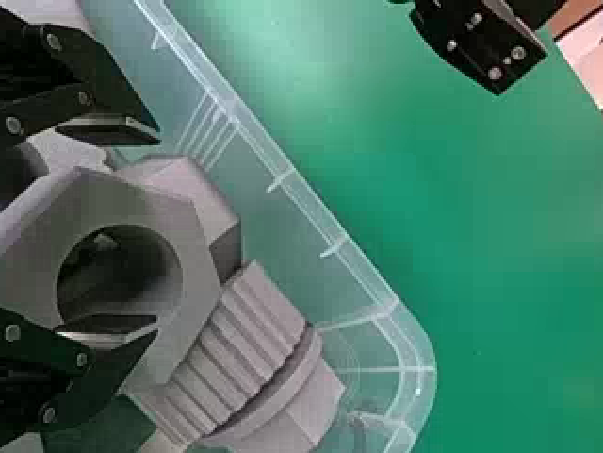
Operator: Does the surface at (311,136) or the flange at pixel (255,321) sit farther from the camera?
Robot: the surface at (311,136)
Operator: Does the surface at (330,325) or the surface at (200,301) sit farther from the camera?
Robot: the surface at (330,325)
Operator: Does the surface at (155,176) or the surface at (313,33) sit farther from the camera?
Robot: the surface at (313,33)
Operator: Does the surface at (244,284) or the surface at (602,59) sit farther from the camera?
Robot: the surface at (602,59)
